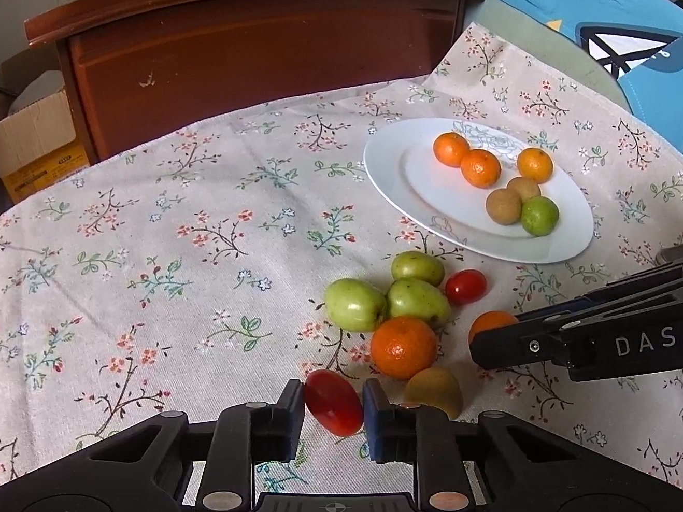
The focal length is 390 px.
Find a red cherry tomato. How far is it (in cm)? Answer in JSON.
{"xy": [333, 402], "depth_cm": 14.5}
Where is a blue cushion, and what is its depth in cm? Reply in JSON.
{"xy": [621, 41], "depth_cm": 24.1}
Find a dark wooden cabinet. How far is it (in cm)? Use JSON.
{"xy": [253, 57], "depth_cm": 31.6}
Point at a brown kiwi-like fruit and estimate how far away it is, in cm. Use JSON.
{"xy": [435, 391], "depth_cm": 16.2}
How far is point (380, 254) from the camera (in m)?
0.250
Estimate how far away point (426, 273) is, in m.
0.217
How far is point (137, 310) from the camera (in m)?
0.211
